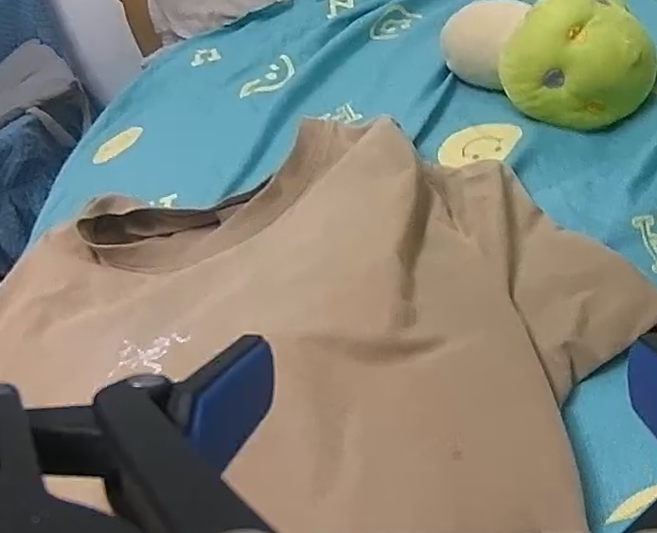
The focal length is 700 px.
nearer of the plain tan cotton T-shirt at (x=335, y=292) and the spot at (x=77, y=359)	The plain tan cotton T-shirt at (x=335, y=292).
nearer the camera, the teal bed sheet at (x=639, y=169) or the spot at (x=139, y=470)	The spot at (x=139, y=470).
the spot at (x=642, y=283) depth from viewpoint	33.3 centimetres.
